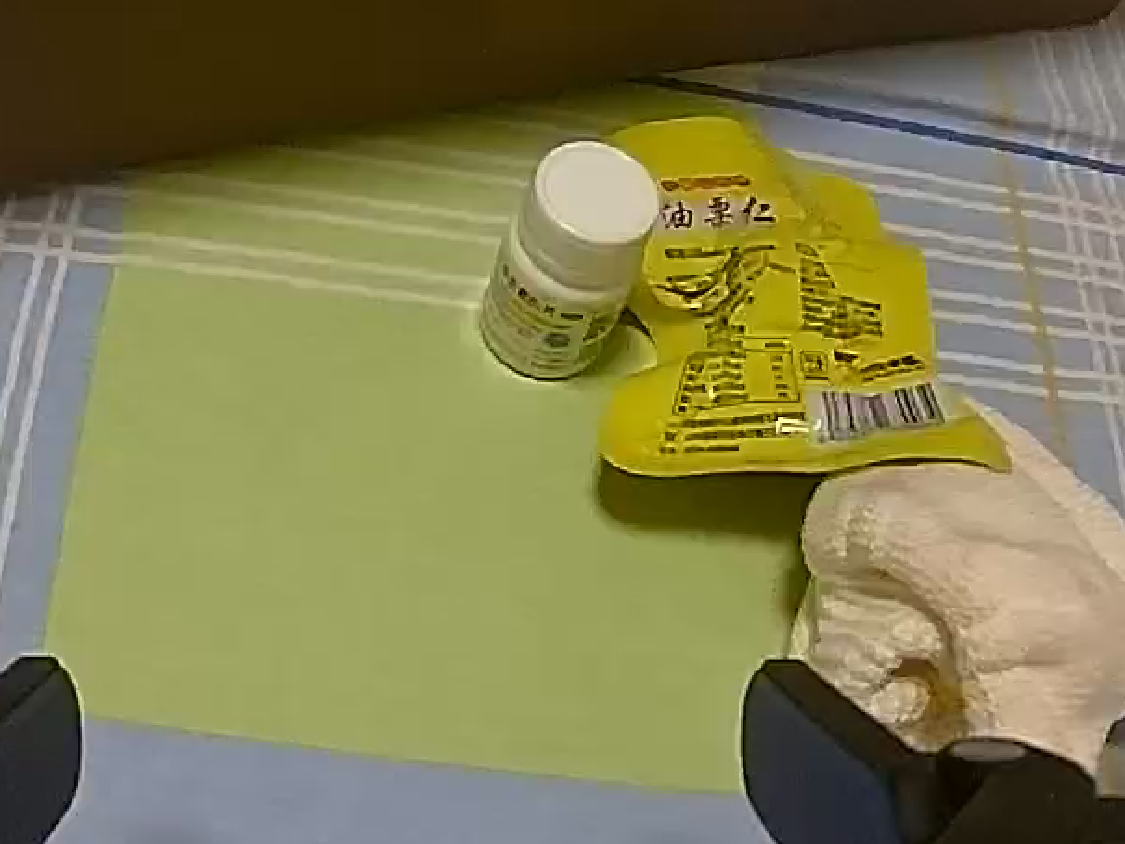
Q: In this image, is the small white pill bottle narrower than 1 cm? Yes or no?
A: no
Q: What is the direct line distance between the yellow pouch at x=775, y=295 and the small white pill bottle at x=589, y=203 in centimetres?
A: Around 5.1 cm.
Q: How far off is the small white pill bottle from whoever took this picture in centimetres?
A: About 25.4 cm from the camera.
